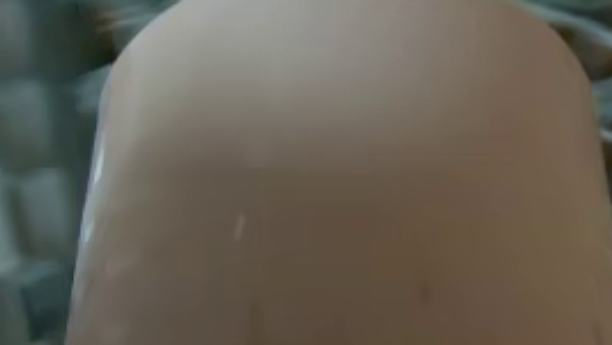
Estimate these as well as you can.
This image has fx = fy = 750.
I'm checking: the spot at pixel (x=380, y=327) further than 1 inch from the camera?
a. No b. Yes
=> b
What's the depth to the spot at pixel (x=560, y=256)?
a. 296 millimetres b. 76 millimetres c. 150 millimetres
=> b
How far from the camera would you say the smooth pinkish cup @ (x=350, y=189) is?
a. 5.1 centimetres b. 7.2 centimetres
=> b
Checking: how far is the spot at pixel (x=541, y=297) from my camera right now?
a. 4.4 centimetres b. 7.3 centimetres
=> b
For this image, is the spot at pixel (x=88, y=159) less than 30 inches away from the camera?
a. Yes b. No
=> a
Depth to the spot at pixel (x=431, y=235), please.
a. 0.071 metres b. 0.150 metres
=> a
